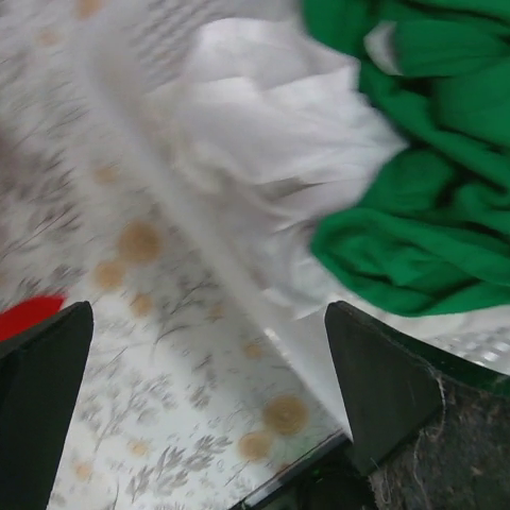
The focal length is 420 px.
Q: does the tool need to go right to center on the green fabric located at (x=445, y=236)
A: yes
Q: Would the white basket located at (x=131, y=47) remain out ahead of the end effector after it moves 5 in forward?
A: yes
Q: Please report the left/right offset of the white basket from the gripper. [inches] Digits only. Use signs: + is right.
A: -2.3
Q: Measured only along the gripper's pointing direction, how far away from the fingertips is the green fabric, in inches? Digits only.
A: 3.2
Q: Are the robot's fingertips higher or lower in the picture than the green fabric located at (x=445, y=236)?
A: lower
